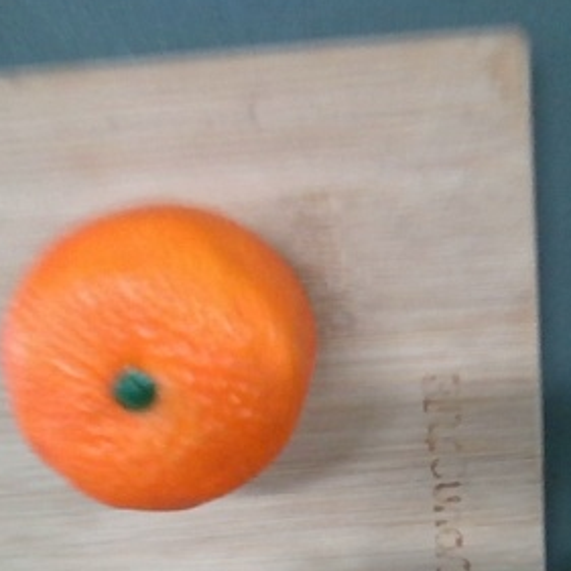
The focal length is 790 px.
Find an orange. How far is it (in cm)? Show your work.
Location: (161, 356)
Edge pixels: (158, 206), (158, 509)
Span in pixels = 509 − 206 = 303 px
Physical span ≈ 6.3 cm
Distance from the camera = focal length × physical span / span in pixels = 790 × 6.3 / 303 = 16.4 cm
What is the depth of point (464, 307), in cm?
20.6
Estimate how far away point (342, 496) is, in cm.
21.9
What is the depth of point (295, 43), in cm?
20.7
